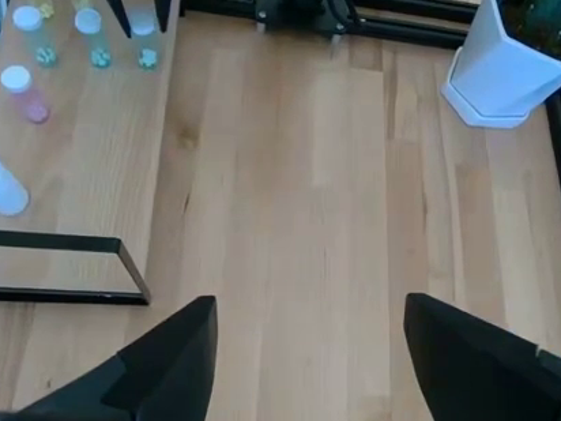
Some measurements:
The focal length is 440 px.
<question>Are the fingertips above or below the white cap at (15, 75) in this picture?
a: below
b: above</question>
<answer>a</answer>
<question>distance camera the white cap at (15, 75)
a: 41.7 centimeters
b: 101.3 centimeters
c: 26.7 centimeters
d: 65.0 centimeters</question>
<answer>a</answer>
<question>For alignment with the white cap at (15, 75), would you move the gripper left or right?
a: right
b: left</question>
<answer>b</answer>
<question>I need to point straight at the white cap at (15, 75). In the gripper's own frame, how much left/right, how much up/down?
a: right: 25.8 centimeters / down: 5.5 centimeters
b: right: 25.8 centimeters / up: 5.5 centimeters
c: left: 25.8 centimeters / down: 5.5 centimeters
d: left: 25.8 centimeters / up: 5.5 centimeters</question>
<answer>d</answer>
